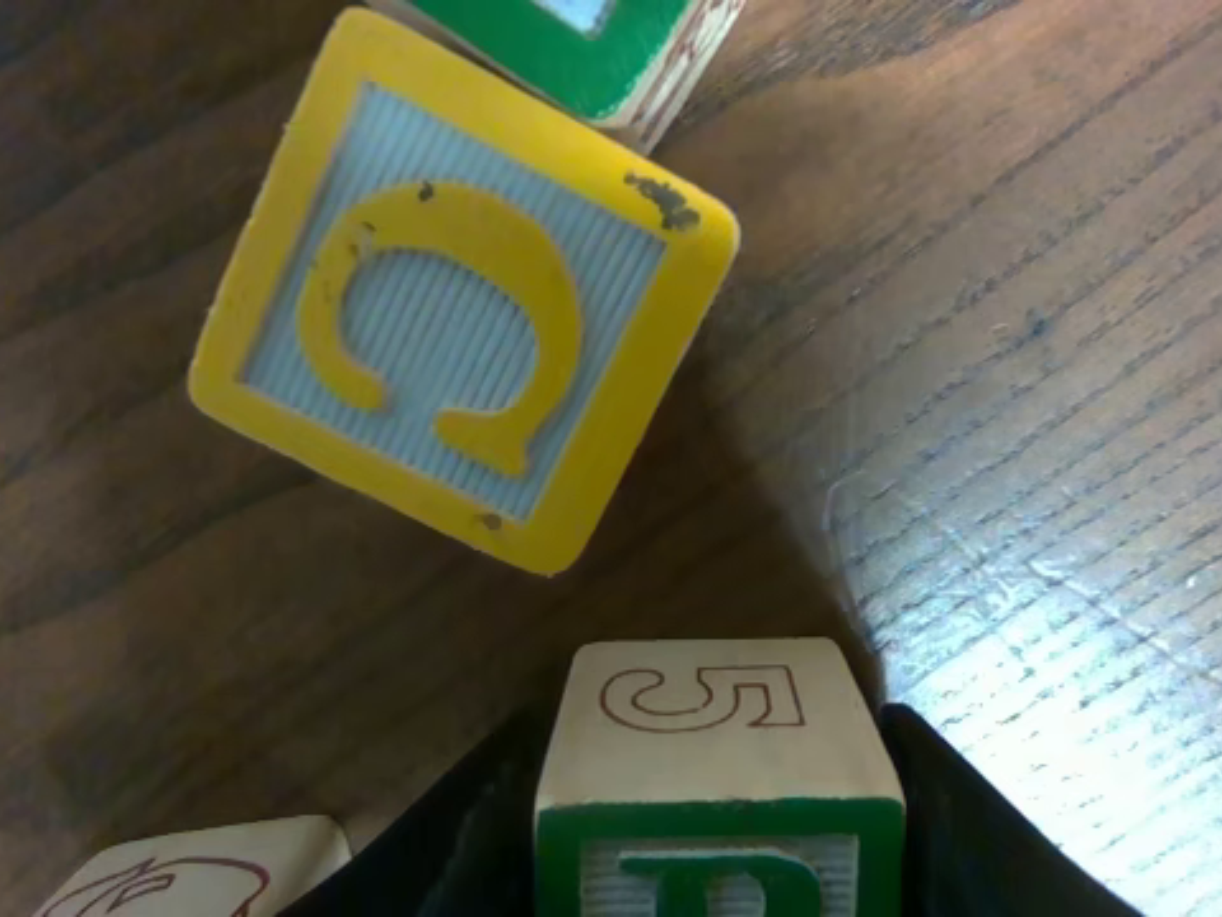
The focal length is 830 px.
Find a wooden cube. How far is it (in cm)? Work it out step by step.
Location: (716, 811)
Endpoints: (543, 778), (894, 778)
Apparent size = 894 - 543 = 351 px
True size ≈ 3.0 cm
Distance = focal length × true size / apparent size = 830 × 3.0 / 351 = 7.1 cm
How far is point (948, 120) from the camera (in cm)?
8.2
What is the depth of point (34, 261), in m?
0.083
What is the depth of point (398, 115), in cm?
5.1
